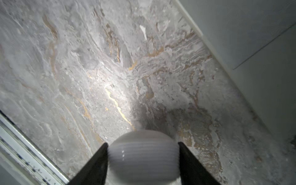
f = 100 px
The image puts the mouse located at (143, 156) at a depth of 7 cm.
